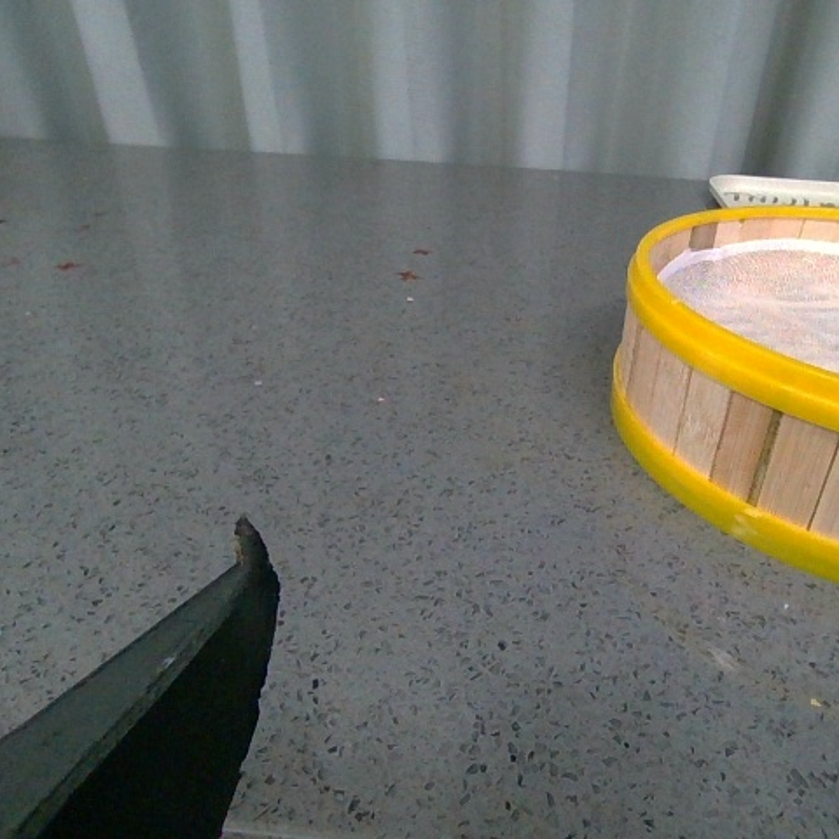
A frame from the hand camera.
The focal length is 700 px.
Must the jaws be moved left so they line up with the steamer basket near x=811, y=462? (Y/N)
N
How far should I advance the hand so its fingertips are level with the steamer basket near x=811, y=462? Answer in a sentence.
Along the tool axis, the steamer basket near x=811, y=462 sits beyond the tool tip by 99 mm.
